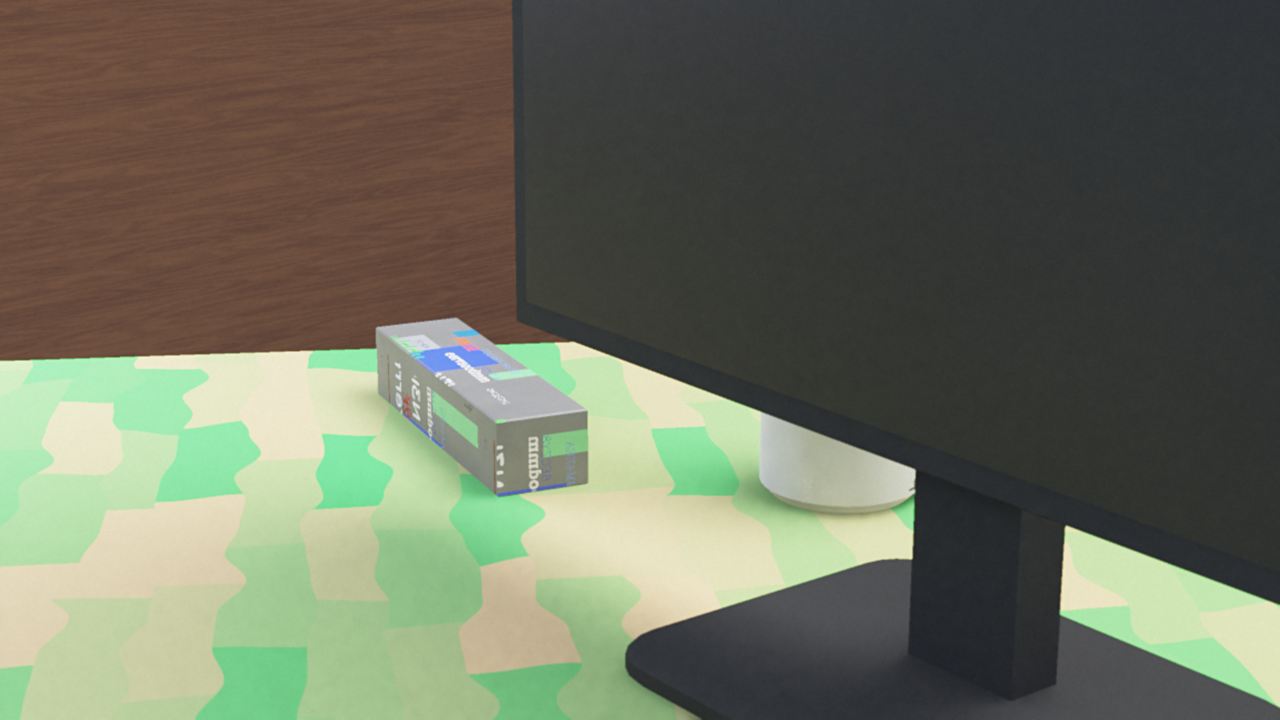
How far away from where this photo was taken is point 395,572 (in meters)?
0.97

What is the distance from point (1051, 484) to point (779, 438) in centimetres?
28.1

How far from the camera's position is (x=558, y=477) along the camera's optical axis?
1.08 meters

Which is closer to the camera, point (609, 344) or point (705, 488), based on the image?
point (609, 344)

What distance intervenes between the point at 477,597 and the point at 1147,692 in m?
0.29

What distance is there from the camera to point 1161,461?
2.411 feet

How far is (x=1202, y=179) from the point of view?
0.70m

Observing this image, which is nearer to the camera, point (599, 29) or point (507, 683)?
point (507, 683)

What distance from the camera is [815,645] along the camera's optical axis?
875mm

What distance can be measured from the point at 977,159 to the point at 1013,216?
25 millimetres

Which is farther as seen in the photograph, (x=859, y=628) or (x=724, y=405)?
(x=724, y=405)

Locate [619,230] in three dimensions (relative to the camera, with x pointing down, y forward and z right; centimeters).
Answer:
(-5.6, 95.4, -0.9)

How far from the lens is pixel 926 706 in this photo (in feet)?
2.70

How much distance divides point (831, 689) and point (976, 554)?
7.6cm

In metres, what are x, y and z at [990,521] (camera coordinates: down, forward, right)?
(0.060, 0.818, 0.131)

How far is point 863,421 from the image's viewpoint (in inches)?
33.46

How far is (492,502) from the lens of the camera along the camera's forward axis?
1.06m
